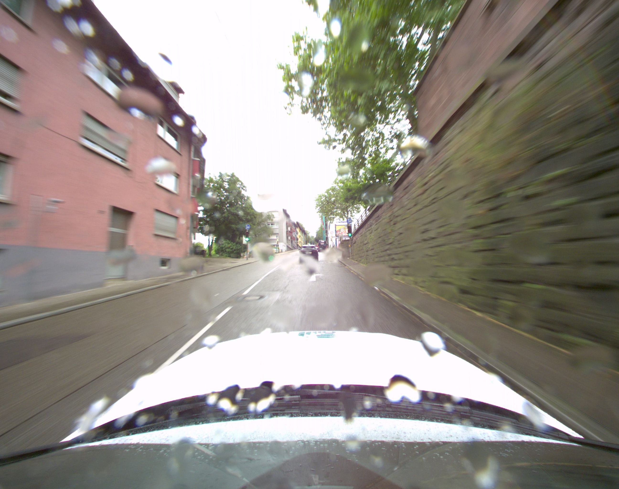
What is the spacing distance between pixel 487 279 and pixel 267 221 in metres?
52.0

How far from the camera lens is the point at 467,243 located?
5256 millimetres

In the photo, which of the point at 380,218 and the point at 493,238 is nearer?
the point at 493,238

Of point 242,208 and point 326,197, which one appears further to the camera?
point 242,208

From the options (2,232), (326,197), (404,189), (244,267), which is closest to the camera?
(2,232)

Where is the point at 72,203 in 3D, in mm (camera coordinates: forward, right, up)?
(8308, -8654, 1389)

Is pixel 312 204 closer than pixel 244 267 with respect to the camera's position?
No

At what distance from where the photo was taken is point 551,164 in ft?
11.6

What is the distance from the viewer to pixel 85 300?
7197 millimetres

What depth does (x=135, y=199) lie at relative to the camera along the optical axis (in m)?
11.2

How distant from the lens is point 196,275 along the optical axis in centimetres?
1333

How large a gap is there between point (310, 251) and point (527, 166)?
56.9 ft

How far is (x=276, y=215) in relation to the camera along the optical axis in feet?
193

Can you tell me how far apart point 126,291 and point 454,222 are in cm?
1115

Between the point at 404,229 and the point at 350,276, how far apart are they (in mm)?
3488

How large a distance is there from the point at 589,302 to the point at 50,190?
13132mm

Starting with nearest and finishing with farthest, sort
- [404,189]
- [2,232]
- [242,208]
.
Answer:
[2,232], [404,189], [242,208]

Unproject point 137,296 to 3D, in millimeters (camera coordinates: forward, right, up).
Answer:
(8020, -6091, -1812)

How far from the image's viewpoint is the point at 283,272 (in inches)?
508

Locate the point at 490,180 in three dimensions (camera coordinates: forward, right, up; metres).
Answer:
(4.65, 3.55, 1.25)

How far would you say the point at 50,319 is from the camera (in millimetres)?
5645

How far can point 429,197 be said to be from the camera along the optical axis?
762 centimetres

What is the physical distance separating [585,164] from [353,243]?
19.2 meters
